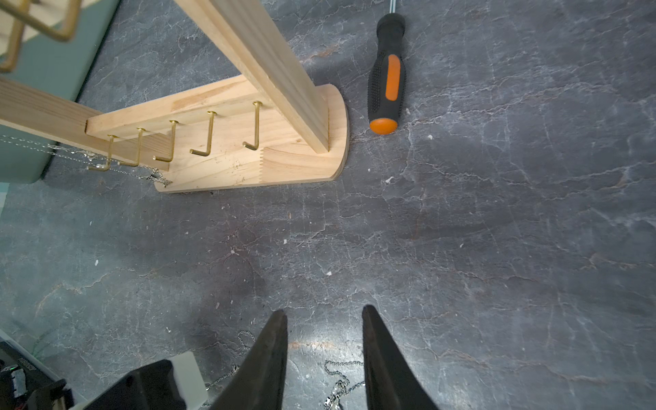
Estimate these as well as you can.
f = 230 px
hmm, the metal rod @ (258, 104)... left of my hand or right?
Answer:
left
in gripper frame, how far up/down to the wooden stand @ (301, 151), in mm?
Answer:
25 up
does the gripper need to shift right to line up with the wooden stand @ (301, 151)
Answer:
Nope.
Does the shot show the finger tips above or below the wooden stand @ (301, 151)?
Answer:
Below.
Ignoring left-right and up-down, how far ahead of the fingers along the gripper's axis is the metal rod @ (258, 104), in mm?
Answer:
108
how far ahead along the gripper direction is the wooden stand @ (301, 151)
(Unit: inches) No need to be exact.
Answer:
6
